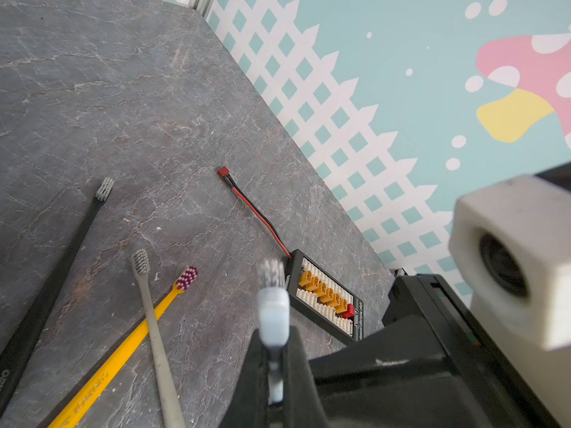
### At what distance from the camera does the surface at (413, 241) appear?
53.0 cm

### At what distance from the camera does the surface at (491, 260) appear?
7.3 cm

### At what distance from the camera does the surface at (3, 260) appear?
16.1 cm

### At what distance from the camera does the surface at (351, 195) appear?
55.3 cm

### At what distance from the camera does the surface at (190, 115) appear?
34.7 cm

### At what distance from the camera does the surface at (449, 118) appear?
42.0 cm

